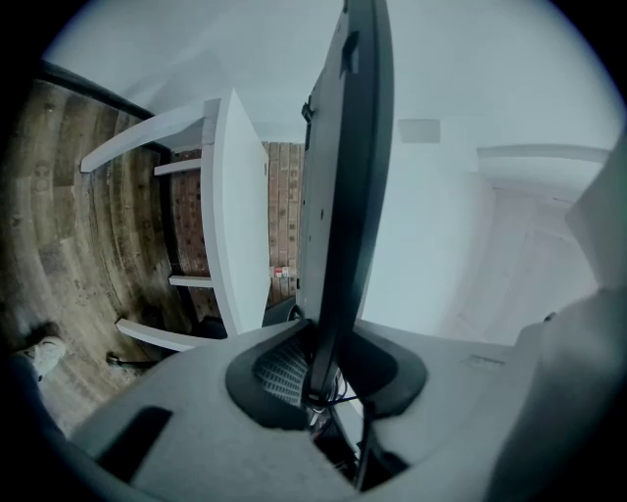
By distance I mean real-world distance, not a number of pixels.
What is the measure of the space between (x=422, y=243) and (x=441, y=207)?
33.2 cm

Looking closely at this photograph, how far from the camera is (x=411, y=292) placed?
3.886 feet

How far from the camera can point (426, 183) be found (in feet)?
2.83

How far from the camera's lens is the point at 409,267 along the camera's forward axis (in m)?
1.08

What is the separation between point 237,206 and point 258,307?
1.516 ft

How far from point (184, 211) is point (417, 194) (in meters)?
1.67

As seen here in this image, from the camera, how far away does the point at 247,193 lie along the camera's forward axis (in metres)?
0.48

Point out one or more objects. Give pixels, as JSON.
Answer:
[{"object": "keyboard", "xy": [343, 197]}]

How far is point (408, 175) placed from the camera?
0.84 metres

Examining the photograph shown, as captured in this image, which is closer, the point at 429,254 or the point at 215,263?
the point at 215,263

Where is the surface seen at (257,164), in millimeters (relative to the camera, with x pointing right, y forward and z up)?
(-267, 589, 392)

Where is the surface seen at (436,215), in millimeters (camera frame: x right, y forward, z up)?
(942, 956, 277)

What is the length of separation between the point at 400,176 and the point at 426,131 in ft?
1.13

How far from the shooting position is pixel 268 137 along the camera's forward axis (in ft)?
2.57

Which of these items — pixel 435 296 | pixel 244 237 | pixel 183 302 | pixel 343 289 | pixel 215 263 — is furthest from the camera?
pixel 435 296

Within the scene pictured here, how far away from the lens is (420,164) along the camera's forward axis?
81.3cm

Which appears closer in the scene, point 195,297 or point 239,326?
point 239,326

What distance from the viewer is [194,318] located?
107.0 cm
